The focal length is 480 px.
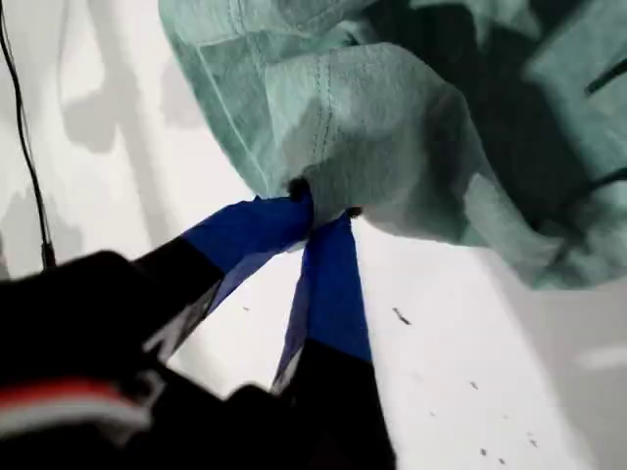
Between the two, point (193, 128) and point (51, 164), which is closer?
point (193, 128)

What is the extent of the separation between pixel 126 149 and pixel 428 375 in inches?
10.13

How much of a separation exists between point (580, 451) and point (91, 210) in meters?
0.378

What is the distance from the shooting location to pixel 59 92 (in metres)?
0.385

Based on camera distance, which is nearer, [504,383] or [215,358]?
[504,383]

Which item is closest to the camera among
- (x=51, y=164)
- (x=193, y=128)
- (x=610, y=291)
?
(x=610, y=291)

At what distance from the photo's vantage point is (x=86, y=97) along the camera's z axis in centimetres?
36.4

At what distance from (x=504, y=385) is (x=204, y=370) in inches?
9.49

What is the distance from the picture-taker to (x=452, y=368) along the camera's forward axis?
242mm

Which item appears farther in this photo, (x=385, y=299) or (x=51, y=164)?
(x=51, y=164)

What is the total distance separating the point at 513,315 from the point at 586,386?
40 mm

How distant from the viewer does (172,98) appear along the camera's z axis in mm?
300

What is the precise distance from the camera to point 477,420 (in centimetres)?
24.7

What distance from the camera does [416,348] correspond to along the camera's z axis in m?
0.250

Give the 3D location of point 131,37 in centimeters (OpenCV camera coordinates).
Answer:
(-11.3, -12.6, 30.7)

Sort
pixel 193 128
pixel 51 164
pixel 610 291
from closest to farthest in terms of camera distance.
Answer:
pixel 610 291, pixel 193 128, pixel 51 164

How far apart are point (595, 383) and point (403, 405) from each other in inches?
4.07

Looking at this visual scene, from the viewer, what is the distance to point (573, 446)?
0.728 feet

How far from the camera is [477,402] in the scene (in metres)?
0.241

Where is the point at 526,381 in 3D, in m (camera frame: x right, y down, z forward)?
(0.098, 0.066, 0.220)

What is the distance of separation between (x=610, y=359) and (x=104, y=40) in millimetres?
344

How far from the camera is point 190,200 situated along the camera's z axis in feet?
1.083

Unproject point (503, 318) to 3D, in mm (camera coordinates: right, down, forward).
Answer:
(86, 37, 215)
